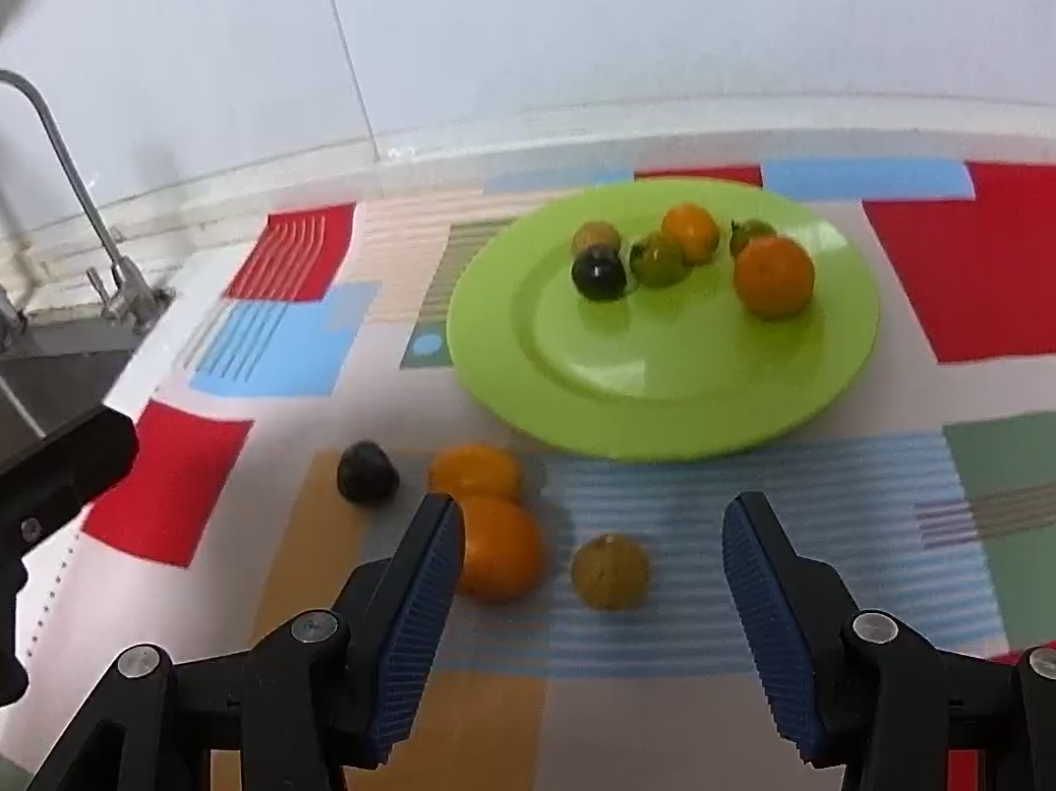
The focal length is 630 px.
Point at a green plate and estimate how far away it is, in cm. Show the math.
Pixel: (648, 375)
Edge pixels: (448, 319), (877, 319)
Size in pixels = 877 - 448 = 429 px
Actual size ≈ 21.4 cm
Depth = focal length · actual size / size in pixels = 630 · 21.4 / 429 = 31.4 cm
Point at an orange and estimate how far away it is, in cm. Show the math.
Pixel: (773, 275)
Edge pixels: (773, 236), (773, 319)
Size in pixels = 319 - 236 = 83 px
Actual size ≈ 4.0 cm
Depth = focal length · actual size / size in pixels = 630 · 4.0 / 83 = 30.4 cm
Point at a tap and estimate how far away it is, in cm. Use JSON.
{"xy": [134, 302], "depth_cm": 41.3}
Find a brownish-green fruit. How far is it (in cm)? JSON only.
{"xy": [654, 256], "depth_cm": 32.4}
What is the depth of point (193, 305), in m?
0.410
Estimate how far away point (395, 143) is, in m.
0.430
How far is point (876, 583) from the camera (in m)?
0.202
